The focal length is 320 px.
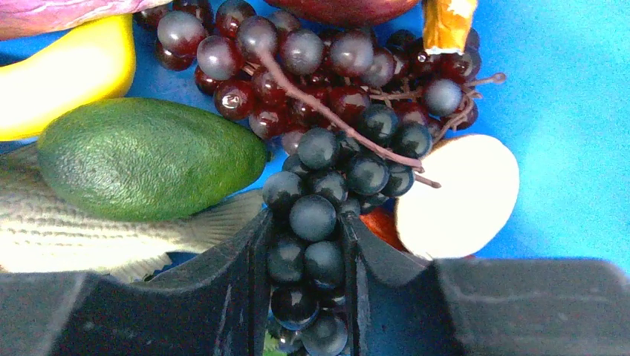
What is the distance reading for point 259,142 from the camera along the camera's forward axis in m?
0.17

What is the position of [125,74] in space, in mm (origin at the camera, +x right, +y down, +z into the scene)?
(-91, -48, 149)

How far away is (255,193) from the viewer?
0.639 feet

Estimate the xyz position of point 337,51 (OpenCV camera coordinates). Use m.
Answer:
(0.008, -0.056, 0.144)

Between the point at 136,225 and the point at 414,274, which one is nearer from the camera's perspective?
the point at 414,274

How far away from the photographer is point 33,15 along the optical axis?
4.78 inches

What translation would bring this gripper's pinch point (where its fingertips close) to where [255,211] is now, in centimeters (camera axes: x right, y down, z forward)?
(-3.3, 0.2, 4.2)

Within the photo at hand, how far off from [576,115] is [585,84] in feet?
0.05

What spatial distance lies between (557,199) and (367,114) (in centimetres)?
11.7

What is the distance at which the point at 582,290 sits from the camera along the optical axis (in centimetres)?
3.2

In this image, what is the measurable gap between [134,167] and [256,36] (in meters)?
0.08

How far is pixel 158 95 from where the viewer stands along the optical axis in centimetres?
17.6

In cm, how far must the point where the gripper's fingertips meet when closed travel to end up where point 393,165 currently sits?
4.6

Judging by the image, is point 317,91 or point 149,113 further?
point 317,91

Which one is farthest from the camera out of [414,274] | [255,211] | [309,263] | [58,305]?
[255,211]

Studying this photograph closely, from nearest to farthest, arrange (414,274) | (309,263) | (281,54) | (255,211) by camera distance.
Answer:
(414,274)
(309,263)
(281,54)
(255,211)

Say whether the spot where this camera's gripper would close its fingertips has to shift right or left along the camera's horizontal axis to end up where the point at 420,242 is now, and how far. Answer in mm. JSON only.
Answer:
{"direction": "right", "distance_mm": 62}

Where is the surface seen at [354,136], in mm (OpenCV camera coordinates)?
(15, -18, 146)

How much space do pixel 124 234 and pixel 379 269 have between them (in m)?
0.14

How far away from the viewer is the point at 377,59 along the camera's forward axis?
6.08 inches

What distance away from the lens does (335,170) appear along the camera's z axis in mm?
143

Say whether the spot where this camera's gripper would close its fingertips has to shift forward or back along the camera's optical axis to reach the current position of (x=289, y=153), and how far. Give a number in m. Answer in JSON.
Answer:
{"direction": "forward", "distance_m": 0.024}

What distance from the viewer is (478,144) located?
171 mm

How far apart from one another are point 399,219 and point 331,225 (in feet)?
0.21

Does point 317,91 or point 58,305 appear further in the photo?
point 317,91

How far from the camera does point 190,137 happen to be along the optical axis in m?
0.14

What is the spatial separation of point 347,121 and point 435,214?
74mm
